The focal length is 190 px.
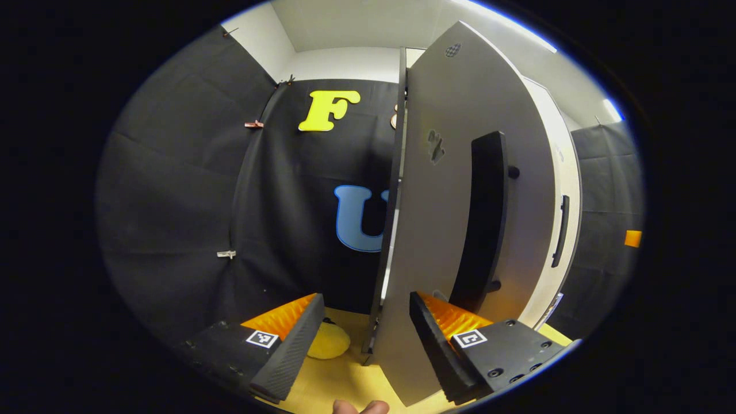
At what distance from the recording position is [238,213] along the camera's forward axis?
0.727 m

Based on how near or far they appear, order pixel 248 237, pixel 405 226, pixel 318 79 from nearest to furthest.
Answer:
pixel 405 226, pixel 248 237, pixel 318 79

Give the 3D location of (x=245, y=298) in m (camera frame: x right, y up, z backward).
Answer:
(-0.652, -0.543, -0.725)

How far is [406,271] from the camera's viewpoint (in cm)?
26.5

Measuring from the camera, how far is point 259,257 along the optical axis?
79.2cm

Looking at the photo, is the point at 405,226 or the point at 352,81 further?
the point at 352,81

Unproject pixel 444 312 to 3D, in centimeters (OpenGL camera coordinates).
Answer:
(5.3, -8.0, -10.0)

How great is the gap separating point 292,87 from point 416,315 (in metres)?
1.335

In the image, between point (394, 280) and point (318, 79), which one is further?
point (318, 79)

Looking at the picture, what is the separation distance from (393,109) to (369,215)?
655mm

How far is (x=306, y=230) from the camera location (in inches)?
32.86

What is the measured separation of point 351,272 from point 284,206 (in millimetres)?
484

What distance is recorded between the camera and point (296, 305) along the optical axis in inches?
4.42

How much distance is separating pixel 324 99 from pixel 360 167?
53.7 cm

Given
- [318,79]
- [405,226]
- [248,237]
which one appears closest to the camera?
[405,226]

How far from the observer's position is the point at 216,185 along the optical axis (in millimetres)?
590

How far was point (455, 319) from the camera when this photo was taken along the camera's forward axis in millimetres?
87

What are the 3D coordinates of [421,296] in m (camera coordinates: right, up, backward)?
(0.045, -0.081, -0.132)

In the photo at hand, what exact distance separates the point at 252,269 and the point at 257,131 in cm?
82.2

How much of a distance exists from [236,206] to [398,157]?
0.786 metres

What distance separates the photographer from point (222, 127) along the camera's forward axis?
0.547 meters

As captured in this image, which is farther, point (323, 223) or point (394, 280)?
point (323, 223)

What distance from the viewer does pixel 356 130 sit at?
2.762 feet
